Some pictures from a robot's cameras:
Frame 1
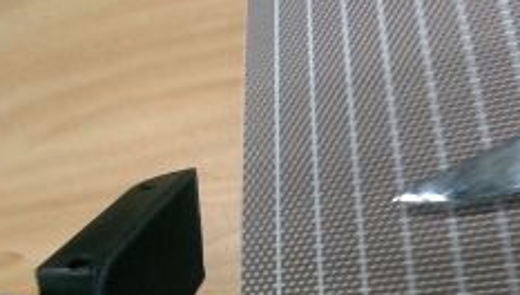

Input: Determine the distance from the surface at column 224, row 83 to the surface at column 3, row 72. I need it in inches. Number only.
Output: 4.7
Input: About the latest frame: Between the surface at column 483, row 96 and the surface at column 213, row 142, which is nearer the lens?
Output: surface at column 483, row 96
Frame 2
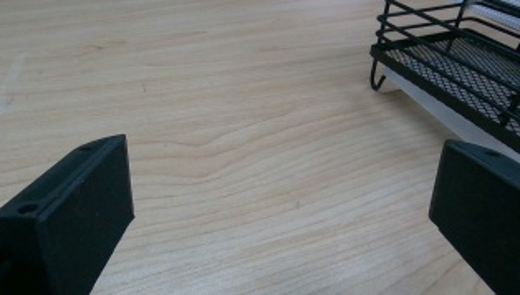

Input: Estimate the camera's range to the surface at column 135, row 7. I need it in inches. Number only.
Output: 15.2
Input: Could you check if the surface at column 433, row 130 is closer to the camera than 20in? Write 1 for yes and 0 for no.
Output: 1
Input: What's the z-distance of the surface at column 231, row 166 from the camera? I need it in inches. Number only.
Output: 7.5
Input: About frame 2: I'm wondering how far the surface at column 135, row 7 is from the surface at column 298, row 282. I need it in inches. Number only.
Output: 14.0
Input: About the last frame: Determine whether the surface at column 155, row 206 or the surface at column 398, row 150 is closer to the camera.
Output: surface at column 155, row 206
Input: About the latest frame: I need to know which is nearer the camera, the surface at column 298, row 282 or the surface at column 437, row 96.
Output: surface at column 298, row 282
